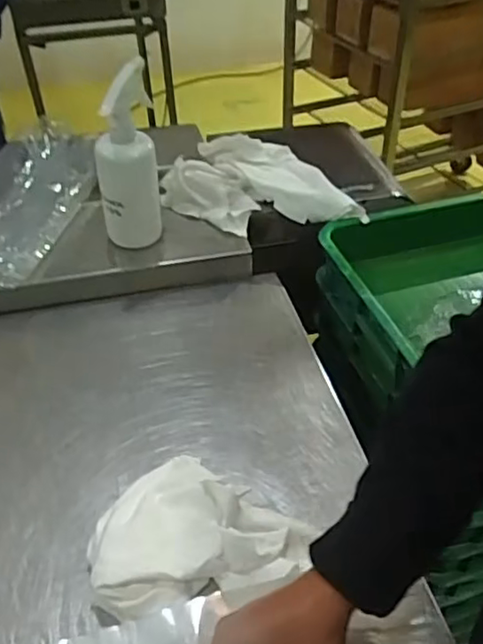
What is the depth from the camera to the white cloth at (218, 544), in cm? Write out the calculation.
Edges: (90, 536), (315, 536)
Real span across the line of sight ~ 20.2 cm
Span in pixels = 315 - 90 = 225 px
Focal length ~ 620 px
Depth = focal length * real span / span in pixels = 620 * 20.2 / 225 = 55.7 cm
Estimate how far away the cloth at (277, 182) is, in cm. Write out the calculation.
Edges: (171, 167), (367, 221)
Real span across the line of sight ~ 30.0 cm
Span in pixels = sqrt((367 - 171)**2 + (221 - 167)**2) = 203 px
Depth = focal length * real span / span in pixels = 620 * 30.0 / 203 = 91.6 cm
